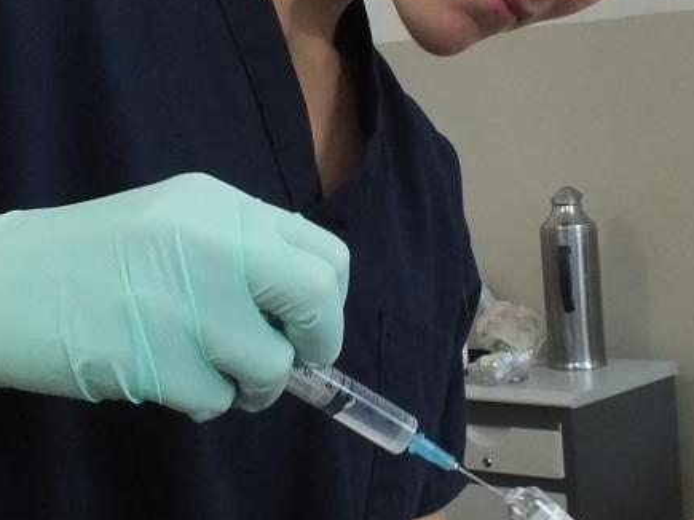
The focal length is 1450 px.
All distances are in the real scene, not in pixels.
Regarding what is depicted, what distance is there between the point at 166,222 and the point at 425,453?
330 mm

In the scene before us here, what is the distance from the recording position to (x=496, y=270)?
3077 mm

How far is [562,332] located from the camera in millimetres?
2745

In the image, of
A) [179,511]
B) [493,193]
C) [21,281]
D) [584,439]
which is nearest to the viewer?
[21,281]

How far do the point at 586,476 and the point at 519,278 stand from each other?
60cm

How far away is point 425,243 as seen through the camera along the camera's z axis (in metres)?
1.03

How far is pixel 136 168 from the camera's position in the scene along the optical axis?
0.81 metres

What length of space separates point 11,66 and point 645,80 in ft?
7.13

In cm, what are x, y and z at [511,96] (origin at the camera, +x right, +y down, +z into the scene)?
(34, -34, 300)

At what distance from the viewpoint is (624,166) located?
2.84 m

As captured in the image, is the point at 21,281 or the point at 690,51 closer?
the point at 21,281

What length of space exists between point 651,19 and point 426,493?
187 centimetres

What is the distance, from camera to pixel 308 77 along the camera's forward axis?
969 millimetres

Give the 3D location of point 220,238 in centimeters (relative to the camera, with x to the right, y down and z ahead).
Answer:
(-6, -1, 68)

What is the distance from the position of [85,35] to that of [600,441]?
6.33 ft

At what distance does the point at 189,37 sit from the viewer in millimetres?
846

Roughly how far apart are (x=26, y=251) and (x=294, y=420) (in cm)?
27

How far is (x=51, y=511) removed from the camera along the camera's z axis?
31.8 inches

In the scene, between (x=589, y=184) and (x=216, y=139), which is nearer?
(x=216, y=139)

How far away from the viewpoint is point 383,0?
3246mm

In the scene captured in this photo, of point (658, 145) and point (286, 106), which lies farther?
point (658, 145)

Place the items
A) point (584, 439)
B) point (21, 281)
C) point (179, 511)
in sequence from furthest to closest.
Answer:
point (584, 439), point (179, 511), point (21, 281)

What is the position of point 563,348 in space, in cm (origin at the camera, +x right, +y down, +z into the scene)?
(41, 17, 276)
